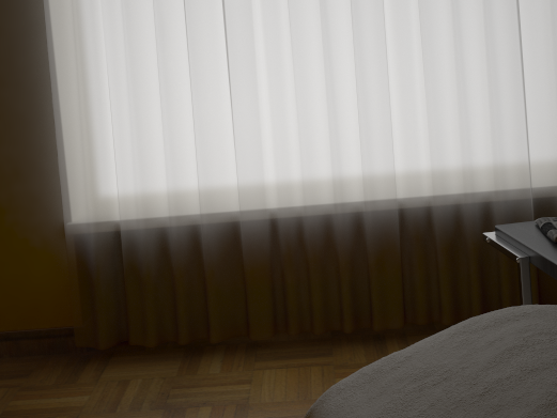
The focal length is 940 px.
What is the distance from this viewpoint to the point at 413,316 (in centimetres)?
339

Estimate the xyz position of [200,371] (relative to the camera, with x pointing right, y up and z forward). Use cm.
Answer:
(-26, -53, 323)

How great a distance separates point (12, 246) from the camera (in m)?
3.44

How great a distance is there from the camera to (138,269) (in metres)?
3.35

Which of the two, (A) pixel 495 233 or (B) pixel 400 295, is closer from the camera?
(A) pixel 495 233

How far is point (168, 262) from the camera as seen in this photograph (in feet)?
11.0

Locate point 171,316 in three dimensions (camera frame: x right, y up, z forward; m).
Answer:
(-0.38, -0.38, 3.41)

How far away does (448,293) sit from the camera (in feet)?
10.9

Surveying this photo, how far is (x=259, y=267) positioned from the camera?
3315 mm

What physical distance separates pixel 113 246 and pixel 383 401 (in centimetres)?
172

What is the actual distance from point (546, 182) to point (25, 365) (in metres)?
1.94

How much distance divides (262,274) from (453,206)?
2.30 feet

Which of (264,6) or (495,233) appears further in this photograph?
(264,6)

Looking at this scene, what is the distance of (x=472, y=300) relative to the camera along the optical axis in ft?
10.9

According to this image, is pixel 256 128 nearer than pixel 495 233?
No

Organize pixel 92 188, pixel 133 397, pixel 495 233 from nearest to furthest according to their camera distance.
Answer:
pixel 495 233 → pixel 133 397 → pixel 92 188

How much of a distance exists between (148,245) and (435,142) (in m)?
1.05

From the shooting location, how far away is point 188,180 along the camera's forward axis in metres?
3.30

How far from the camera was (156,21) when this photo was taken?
315 cm

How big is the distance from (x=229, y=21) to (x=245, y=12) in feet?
0.21

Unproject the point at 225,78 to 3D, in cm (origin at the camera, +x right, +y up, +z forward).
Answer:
(-18, 45, 323)

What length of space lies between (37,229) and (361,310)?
1190mm

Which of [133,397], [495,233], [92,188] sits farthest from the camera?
[92,188]
